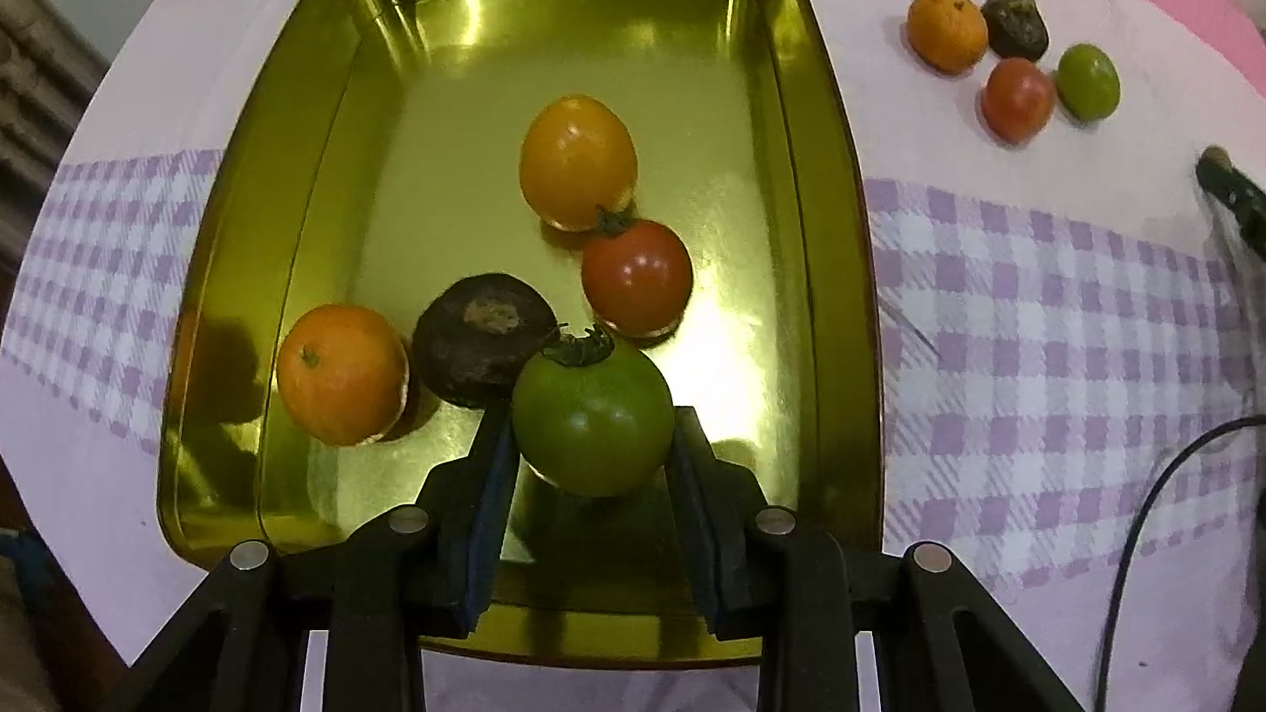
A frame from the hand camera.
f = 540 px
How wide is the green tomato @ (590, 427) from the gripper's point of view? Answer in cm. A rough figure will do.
roughly 3 cm
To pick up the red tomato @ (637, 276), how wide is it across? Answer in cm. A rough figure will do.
roughly 3 cm
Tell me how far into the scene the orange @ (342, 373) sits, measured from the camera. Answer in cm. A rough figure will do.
roughly 13 cm
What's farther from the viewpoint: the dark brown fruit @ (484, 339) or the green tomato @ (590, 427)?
the dark brown fruit
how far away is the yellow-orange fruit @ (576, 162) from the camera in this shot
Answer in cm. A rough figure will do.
roughly 14 cm
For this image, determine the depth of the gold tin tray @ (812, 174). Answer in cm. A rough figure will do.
roughly 14 cm
